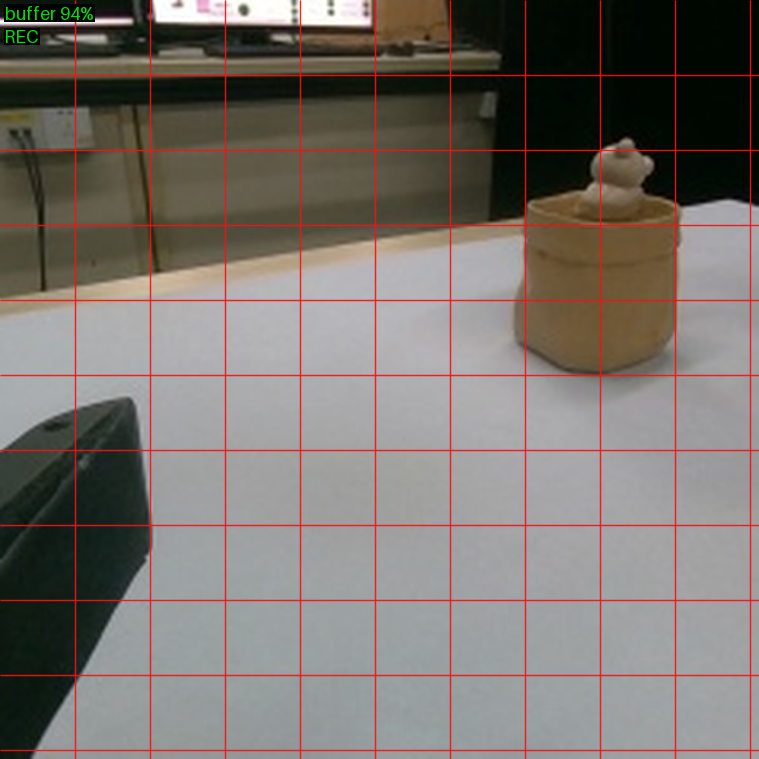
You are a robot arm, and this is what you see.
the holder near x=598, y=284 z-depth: 32 centimeters
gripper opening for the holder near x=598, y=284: 7 centimeters
